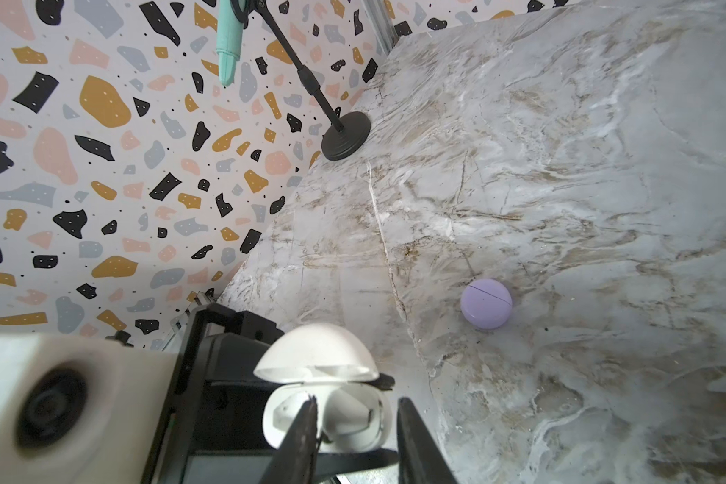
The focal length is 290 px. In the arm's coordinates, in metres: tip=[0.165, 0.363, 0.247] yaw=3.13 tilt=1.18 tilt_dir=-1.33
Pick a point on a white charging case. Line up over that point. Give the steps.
White charging case: pixel (319, 359)
Where the gripper would land: (361, 416)
Error right in the picture ~ -0.009 m
Error up in the picture ~ 0.016 m
Picture right, in the arm's axes = (cos(yaw), sin(yaw)) = (cos(3.13), sin(3.13)) = (-1.000, 0.012)
Picture up, in the arm's axes = (-sin(yaw), cos(yaw)) = (-0.012, -1.000)
Move = error right * picture right + error up * picture up = -0.009 * (-1.000, 0.012) + 0.016 * (-0.012, -1.000) = (0.009, -0.016) m
New position = tip + move = (0.165, 0.363) + (0.009, -0.016) = (0.174, 0.347) m
Length of the move = sqrt(0.009**2 + (-0.016)**2) = 0.018 m
Lined up before moving (within 0.02 m)? 0.018 < 0.02, so yes
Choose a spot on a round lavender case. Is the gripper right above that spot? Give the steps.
Round lavender case: pixel (486, 302)
Where the gripper would land: (361, 416)
Error right in the picture ~ 0.035 m
Error up in the picture ~ 0.117 m
Picture right, in the arm's axes = (cos(yaw), sin(yaw)) = (cos(3.13), sin(3.13)) = (-1.000, 0.012)
Picture up, in the arm's axes = (-sin(yaw), cos(yaw)) = (-0.012, -1.000)
Move = error right * picture right + error up * picture up = 0.035 * (-1.000, 0.012) + 0.117 * (-0.012, -1.000) = (-0.036, -0.117) m
New position = tip + move = (0.165, 0.363) + (-0.036, -0.117) = (0.129, 0.246) m
Length of the move = sqrt((-0.036)**2 + (-0.117)**2) = 0.122 m
Lined up (within 0.02 m)? 0.122 >= 0.02, so no
